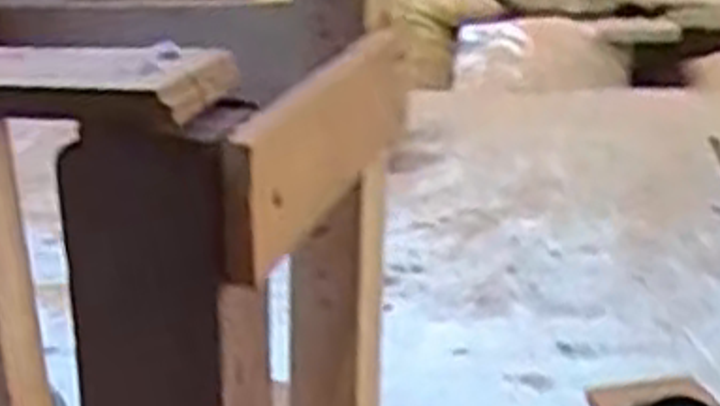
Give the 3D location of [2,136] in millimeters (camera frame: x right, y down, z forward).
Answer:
(-168, -31, 572)

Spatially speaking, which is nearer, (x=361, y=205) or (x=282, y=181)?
(x=282, y=181)

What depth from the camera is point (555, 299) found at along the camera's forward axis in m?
0.778

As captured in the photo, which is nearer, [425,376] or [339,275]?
[339,275]

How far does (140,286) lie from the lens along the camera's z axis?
0.343 m

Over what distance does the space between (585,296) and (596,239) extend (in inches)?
3.63

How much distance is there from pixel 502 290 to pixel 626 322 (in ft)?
0.309

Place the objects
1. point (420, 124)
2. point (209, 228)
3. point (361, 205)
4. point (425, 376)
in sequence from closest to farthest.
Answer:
point (209, 228), point (361, 205), point (425, 376), point (420, 124)

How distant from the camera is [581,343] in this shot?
2.360 feet

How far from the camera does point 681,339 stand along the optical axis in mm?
705

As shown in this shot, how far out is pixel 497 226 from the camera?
934mm

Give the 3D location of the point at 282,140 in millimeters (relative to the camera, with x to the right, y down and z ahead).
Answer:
(-21, -17, 333)

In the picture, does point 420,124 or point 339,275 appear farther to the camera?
point 420,124

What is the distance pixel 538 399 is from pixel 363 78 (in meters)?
0.307

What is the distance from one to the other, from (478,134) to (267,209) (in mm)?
878

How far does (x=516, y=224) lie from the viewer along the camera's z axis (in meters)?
0.914

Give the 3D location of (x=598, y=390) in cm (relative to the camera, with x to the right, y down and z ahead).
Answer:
(12.8, 10.0, 63.2)

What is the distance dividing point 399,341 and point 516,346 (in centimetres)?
7.0

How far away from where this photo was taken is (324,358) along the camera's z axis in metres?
0.502

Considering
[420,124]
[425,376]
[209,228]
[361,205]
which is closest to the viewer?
[209,228]

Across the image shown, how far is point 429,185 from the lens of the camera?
3.403ft

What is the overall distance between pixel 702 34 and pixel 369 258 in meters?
1.860

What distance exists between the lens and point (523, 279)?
82.2 cm
